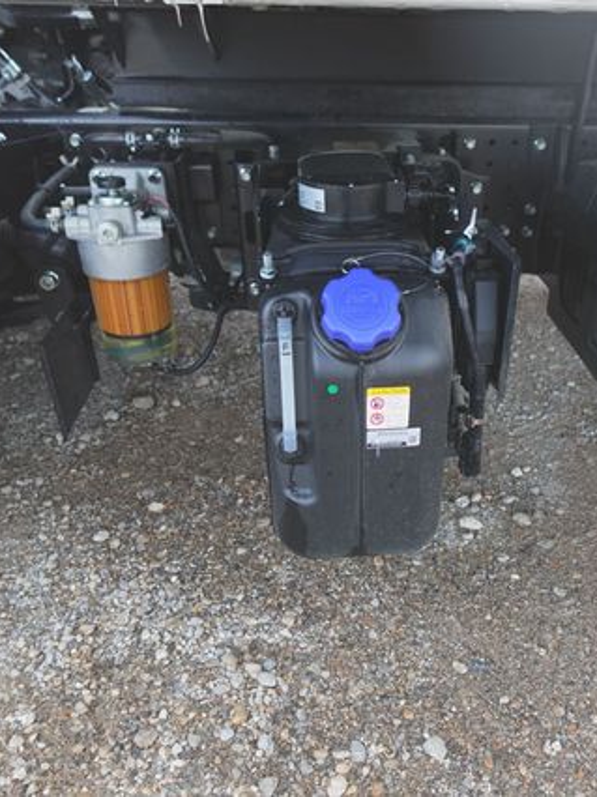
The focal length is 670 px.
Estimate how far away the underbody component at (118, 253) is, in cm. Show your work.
Opposite edges: (107, 166), (127, 363)
Physical size ~ 26.4 cm
Size in the image = sqrt((127 - 107)**2 + (363 - 166)**2) = 198 px
Depth = focal length * physical size / size in the image = 670 * 26.4 / 198 = 89.3 cm
